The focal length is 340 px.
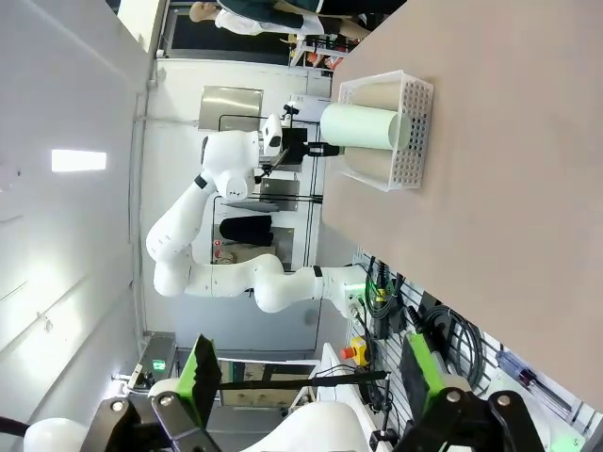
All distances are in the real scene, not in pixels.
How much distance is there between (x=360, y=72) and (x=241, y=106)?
3591 millimetres

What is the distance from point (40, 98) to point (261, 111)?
115.26 inches

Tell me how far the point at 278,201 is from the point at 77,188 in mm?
2604

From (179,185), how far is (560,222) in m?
4.40

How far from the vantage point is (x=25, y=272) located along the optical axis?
175.9 centimetres

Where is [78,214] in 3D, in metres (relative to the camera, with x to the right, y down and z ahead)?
(-1.971, -0.208, 2.542)

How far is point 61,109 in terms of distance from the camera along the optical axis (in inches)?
76.76

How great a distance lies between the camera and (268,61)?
4086mm

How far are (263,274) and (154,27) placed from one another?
401.1cm

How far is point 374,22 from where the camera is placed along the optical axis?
2734 mm

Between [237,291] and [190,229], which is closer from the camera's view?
[190,229]

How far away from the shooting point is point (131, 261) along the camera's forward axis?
4151 millimetres

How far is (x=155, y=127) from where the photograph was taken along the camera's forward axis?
3978mm

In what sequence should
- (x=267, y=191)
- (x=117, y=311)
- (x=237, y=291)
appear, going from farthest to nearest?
1. (x=267, y=191)
2. (x=117, y=311)
3. (x=237, y=291)

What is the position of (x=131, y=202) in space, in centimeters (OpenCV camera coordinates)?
(-218.0, -44.3, 394.2)

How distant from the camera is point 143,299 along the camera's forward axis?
14.497 ft

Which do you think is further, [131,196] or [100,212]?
[131,196]

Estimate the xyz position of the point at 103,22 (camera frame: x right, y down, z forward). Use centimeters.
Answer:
(-170.2, -183.5, 212.3)

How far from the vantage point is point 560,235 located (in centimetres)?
28.8

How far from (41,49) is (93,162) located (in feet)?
4.50

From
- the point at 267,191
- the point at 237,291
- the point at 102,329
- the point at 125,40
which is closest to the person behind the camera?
the point at 237,291

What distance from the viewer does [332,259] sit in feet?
13.37

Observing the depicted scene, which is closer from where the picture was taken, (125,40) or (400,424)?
(400,424)
